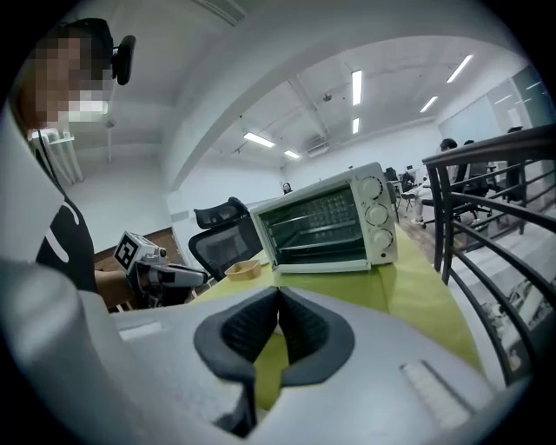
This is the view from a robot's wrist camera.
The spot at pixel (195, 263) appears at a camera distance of 2.55 m.
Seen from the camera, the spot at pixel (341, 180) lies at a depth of 0.29 m.
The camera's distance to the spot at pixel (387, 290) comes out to 0.22 m.
